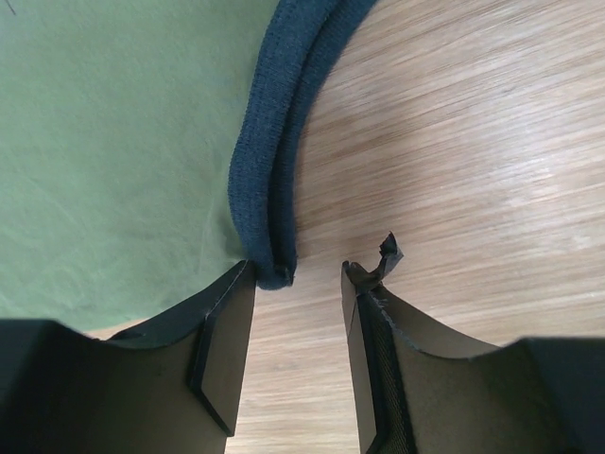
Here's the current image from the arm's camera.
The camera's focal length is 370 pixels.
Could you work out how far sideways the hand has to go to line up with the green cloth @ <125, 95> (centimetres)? 7.0 cm left
